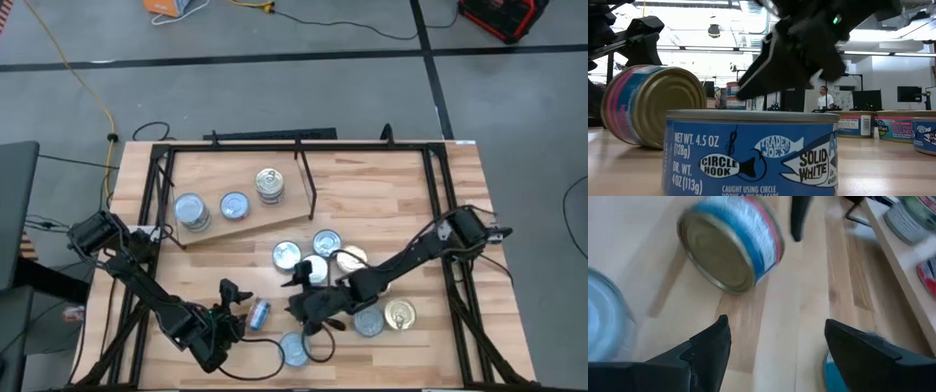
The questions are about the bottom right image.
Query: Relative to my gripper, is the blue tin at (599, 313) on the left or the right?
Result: left
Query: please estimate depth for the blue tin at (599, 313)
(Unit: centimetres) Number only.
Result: 10.3
